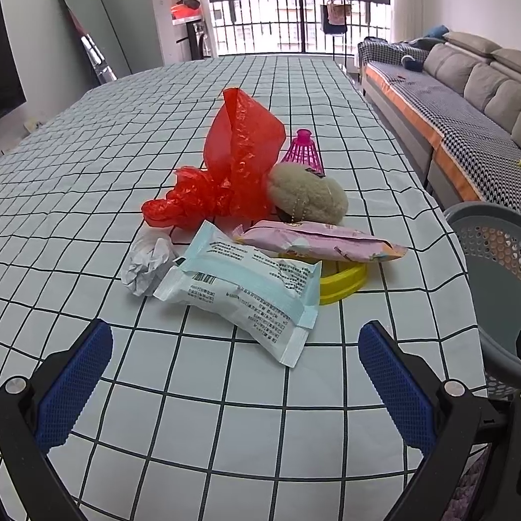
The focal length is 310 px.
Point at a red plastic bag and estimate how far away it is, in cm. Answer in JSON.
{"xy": [245, 139], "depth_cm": 24.7}
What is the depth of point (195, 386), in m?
0.184
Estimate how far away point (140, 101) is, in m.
0.682
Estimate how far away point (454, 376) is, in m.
0.158
